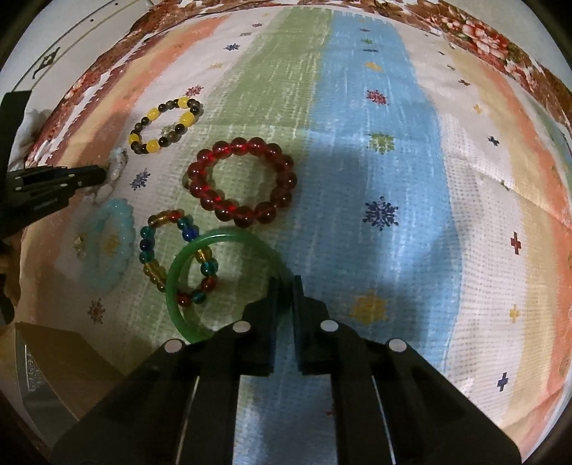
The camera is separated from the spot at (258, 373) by 2.5 in.
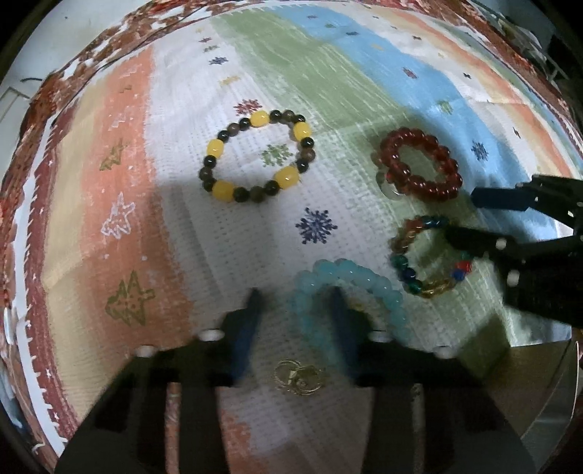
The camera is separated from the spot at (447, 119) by 6.3 in.
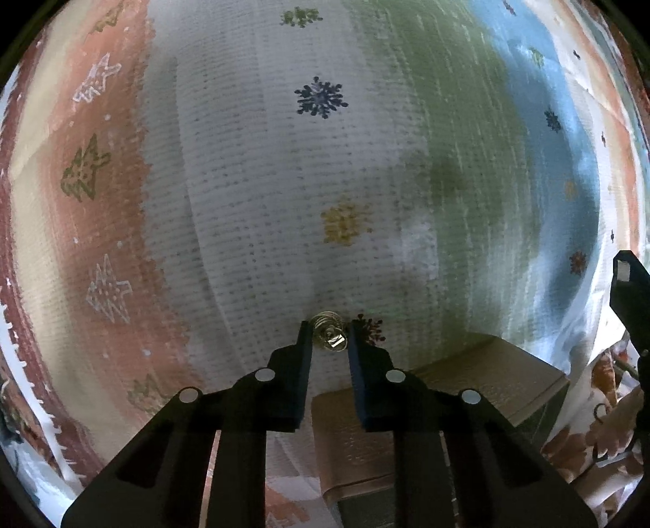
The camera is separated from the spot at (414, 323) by 4.9 in.
